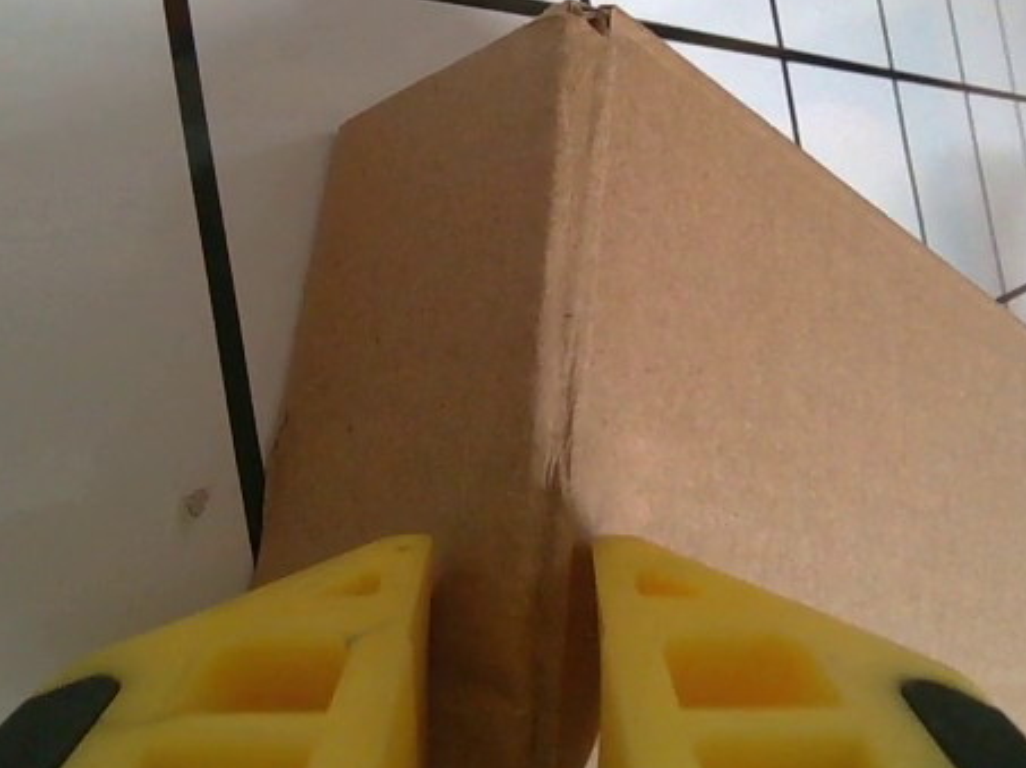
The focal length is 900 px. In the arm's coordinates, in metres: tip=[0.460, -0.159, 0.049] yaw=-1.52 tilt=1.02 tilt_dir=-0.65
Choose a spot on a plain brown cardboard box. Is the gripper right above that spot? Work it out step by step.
Plain brown cardboard box: pixel (603, 311)
Spot straight below the gripper: (321, 566)
Gap right in the picture ≈ 0.009 m
Gap up in the picture ≈ 0.030 m
Picture right, in the arm's axes = (cos(yaw), sin(yaw)) = (cos(-1.52), sin(-1.52)) = (0.051, -0.999)
Picture up, in the arm's axes = (-sin(yaw), cos(yaw)) = (0.999, 0.051)
Move = gap right × picture right + gap up × picture up = 0.009 × (0.051, -0.999) + 0.030 × (0.999, 0.051) = (0.030, -0.007) m
New position = tip + move = (0.460, -0.159) + (0.030, -0.007) = (0.490, -0.166) m
Distance to move = √(0.030² + (-0.007)²) = 0.031 m
Lined up (within 0.02 m)? 0.031 ≥ 0.02, so no
